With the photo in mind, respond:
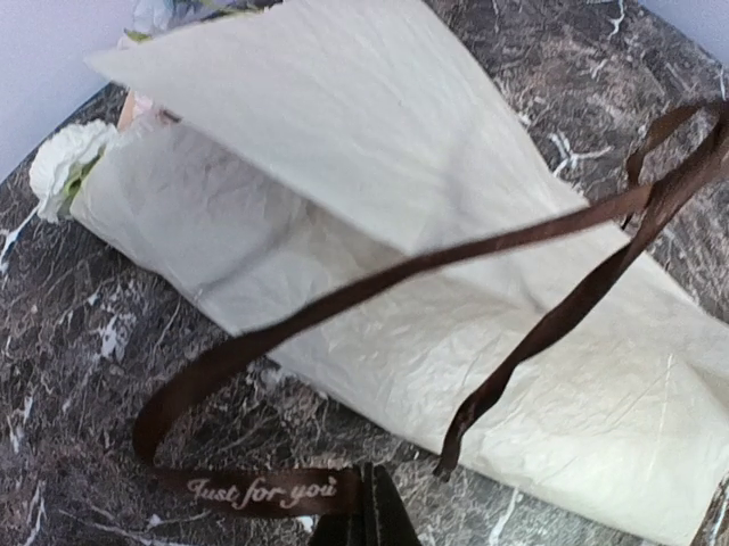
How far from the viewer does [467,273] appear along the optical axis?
0.184 metres

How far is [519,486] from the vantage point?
0.158 metres

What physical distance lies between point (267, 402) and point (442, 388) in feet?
0.297

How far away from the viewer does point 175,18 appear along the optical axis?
0.623 feet

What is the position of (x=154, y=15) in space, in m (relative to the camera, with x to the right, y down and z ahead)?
(-0.120, -0.155, 0.176)

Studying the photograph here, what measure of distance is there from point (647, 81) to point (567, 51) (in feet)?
0.305

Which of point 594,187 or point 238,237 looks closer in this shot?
point 238,237

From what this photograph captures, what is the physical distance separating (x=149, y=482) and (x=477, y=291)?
206mm

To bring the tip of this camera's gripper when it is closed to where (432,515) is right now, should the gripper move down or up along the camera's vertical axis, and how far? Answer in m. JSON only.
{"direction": "down", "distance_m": 0.068}

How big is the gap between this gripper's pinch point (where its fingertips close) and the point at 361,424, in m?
0.098

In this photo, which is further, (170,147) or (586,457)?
(170,147)

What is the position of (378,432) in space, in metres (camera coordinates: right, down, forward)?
(0.012, 0.080, 0.186)

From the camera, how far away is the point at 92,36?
0.910ft

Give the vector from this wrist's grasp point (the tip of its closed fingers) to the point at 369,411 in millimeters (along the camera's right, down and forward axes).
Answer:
(4, 8, 77)

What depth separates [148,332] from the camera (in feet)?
0.689

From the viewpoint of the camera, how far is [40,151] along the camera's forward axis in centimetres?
17.2

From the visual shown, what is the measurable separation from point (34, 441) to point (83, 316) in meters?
0.097

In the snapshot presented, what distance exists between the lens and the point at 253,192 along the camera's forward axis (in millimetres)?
183

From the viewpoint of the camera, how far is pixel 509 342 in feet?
0.571

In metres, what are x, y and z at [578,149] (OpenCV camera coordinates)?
(0.166, -0.093, 0.248)

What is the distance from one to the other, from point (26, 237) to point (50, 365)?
0.119m

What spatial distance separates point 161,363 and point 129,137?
13.2 cm

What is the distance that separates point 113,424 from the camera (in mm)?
189

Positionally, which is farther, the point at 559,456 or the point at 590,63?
the point at 590,63

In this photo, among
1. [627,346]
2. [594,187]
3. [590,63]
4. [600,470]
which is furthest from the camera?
[590,63]

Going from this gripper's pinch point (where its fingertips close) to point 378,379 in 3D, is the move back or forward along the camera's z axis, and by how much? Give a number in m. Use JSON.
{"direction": "forward", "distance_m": 0.077}

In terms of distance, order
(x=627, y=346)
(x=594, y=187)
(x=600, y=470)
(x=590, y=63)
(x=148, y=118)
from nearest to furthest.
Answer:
(x=600, y=470) < (x=627, y=346) < (x=148, y=118) < (x=594, y=187) < (x=590, y=63)
